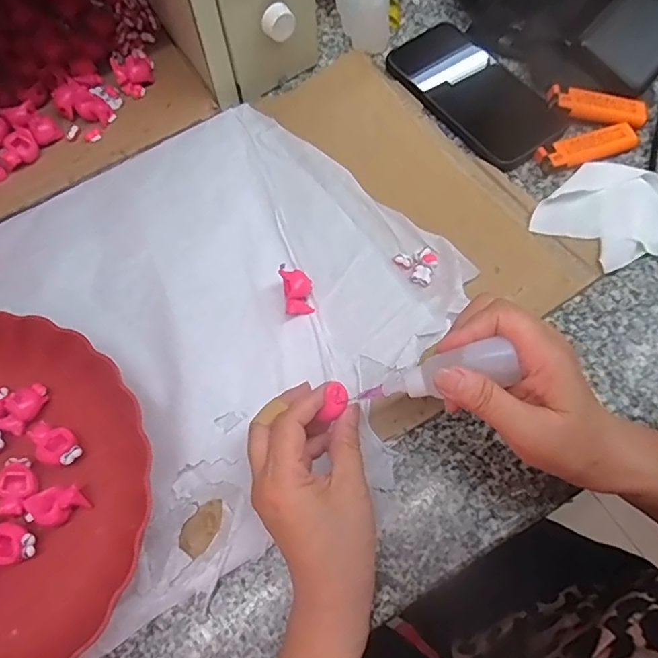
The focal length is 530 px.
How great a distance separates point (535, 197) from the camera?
1.463 ft

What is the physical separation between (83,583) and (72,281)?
218 mm

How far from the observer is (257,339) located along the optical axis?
15.23 inches

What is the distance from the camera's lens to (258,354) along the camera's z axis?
38.2 cm

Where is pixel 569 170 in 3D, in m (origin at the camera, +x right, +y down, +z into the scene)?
(0.199, -0.131, 0.451)

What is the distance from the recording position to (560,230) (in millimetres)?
422

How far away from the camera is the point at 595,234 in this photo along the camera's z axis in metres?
0.417

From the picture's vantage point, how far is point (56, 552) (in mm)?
336

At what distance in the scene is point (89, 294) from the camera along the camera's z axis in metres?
0.401

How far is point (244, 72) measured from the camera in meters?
0.471

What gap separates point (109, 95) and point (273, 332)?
282 millimetres

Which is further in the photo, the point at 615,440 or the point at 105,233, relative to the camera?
the point at 105,233

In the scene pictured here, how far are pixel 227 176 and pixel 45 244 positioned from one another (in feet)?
0.521

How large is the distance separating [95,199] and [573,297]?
1.275 ft

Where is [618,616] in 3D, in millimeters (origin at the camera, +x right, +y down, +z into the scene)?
(131, 131, 244)

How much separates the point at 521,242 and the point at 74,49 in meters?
0.428

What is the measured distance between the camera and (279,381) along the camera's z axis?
0.373 m

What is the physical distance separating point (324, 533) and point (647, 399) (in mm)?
248

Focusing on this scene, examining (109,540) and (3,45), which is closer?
(109,540)

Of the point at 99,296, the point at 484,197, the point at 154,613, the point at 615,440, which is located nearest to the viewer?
the point at 615,440

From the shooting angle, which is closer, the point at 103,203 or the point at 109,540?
the point at 109,540

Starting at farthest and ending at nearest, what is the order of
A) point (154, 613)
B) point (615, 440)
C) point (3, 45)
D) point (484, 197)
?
point (3, 45) → point (484, 197) → point (154, 613) → point (615, 440)

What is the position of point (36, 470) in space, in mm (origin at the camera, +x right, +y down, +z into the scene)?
(-196, 95, 348)
